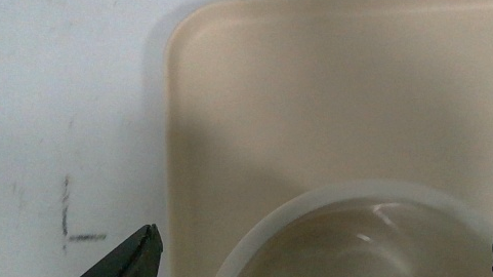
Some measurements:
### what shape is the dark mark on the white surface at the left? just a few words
like a letter l

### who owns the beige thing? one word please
unknown

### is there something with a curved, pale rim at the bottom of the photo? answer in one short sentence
yes, there's a curved pale rim at the bottom.

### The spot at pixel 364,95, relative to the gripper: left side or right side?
For the spot at pixel 364,95, it's right.

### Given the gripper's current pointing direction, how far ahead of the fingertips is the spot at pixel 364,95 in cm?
Something like 10.9 cm.

